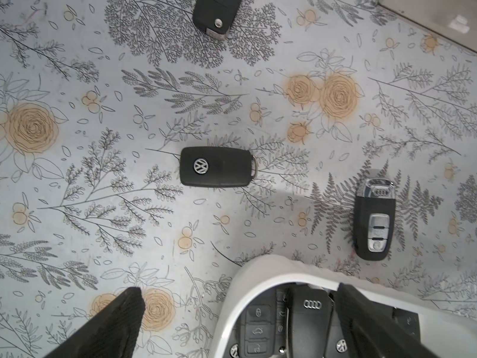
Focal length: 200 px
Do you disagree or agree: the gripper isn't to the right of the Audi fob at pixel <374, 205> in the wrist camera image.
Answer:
agree
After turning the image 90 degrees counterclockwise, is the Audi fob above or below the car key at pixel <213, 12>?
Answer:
above
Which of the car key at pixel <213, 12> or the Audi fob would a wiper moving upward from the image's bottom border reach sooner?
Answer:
the Audi fob
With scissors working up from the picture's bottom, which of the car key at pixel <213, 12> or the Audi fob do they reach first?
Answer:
the Audi fob
